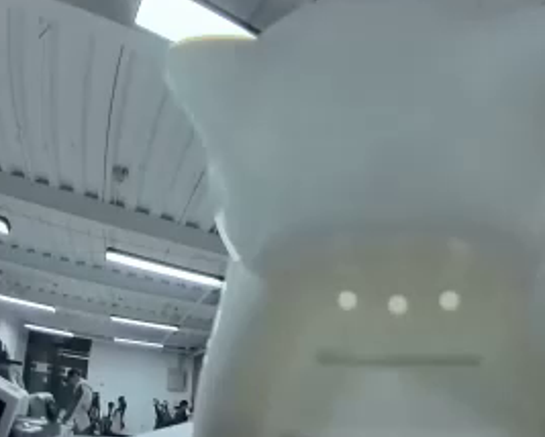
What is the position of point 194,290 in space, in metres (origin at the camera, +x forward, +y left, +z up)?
(4.432, 1.101, -0.968)

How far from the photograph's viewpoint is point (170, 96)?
1.870 meters

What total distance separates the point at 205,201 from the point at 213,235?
1.689ft

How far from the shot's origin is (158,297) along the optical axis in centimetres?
470.0

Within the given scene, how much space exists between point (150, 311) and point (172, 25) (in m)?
4.840

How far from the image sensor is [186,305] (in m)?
4.852

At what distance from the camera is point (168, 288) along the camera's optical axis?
447.1 cm

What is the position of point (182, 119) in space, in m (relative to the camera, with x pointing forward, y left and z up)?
(2.002, 0.563, 0.600)

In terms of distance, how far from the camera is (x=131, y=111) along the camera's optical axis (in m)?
1.980

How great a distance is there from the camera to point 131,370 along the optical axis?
18.281 ft

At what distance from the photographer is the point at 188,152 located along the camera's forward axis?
2243mm

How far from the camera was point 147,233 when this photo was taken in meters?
2.889

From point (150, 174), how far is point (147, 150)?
0.864ft

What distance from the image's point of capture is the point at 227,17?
3.687 ft

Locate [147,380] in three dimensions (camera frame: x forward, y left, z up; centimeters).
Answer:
(560.5, 252.7, -288.3)

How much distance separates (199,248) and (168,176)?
0.801 meters
